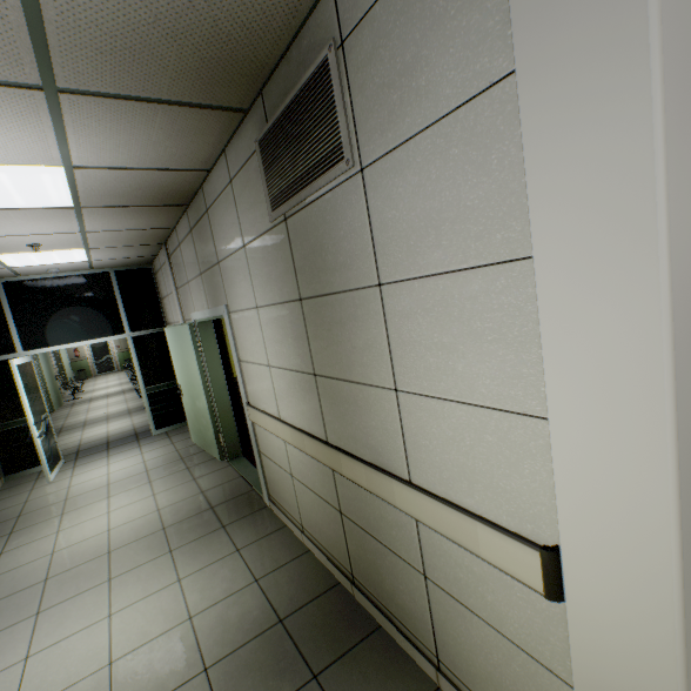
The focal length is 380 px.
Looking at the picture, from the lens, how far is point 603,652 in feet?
3.63

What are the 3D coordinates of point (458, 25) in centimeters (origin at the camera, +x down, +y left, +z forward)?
(-93, -33, 111)

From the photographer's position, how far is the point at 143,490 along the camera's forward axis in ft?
16.4

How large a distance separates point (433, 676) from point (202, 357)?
4405mm

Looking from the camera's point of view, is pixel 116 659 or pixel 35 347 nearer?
pixel 116 659

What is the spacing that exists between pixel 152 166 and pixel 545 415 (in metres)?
3.16

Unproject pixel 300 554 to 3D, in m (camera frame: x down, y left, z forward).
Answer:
(1.78, 0.38, 3.18)

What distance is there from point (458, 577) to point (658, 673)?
29.9 inches

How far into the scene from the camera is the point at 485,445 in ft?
4.45

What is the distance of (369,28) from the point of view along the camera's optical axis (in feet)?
4.59

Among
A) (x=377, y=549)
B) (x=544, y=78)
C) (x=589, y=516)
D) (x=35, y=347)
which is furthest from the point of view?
(x=35, y=347)

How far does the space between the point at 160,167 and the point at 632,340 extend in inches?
128

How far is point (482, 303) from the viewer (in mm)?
1241

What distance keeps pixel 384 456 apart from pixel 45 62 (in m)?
2.38

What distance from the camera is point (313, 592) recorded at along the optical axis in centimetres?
273

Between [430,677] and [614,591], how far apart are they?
149 centimetres

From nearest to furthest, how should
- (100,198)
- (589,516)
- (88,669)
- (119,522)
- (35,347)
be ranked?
(589,516)
(88,669)
(100,198)
(119,522)
(35,347)

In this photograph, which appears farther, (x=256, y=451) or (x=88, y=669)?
(x=256, y=451)

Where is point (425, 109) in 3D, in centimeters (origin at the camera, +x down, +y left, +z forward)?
(-79, -27, 127)

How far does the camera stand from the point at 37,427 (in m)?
5.93

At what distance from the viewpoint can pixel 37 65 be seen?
5.50 ft

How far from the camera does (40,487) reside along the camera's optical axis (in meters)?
5.78

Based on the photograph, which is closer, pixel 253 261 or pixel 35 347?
pixel 253 261
